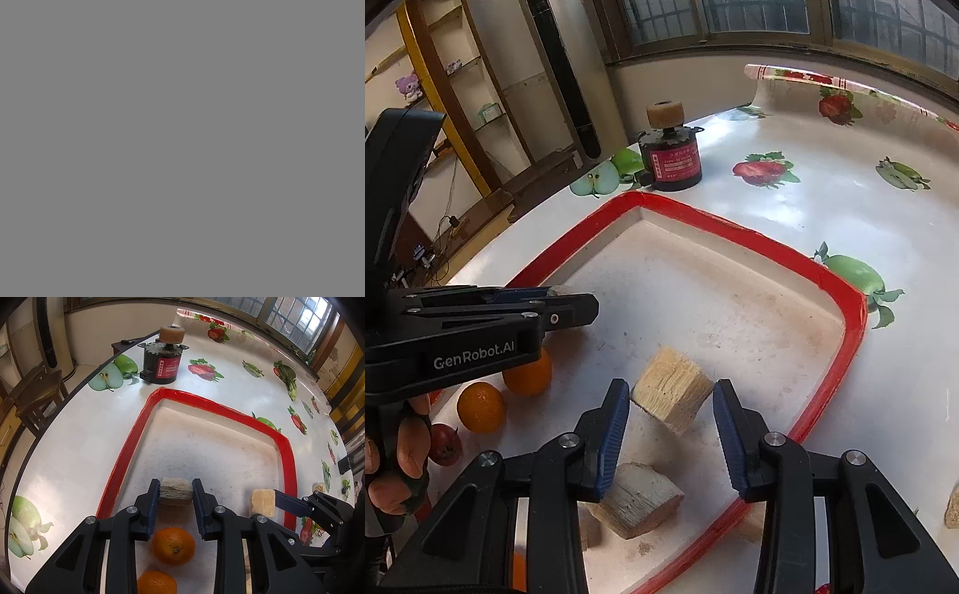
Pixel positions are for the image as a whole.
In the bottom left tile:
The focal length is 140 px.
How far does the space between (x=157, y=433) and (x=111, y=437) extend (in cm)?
5.3

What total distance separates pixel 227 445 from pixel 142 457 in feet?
0.338

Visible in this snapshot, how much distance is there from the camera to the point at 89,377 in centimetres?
16.3

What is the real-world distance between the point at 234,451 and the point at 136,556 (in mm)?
160

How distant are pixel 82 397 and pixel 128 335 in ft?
4.466

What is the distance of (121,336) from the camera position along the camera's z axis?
3.273ft

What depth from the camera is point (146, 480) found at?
0.433 ft

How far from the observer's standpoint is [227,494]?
0.454 ft

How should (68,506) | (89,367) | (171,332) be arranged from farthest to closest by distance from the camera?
(89,367)
(171,332)
(68,506)

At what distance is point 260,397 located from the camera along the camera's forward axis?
0.821 feet

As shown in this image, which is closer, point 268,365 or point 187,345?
point 187,345

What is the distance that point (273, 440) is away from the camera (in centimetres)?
17.4

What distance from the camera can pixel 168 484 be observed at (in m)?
0.109

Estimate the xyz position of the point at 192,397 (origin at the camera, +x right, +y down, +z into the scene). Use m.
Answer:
(0.021, -0.058, 0.159)

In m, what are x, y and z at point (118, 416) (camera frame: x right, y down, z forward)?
(-0.070, -0.038, 0.161)

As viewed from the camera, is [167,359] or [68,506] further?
[167,359]

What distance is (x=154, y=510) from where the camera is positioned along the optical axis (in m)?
0.087
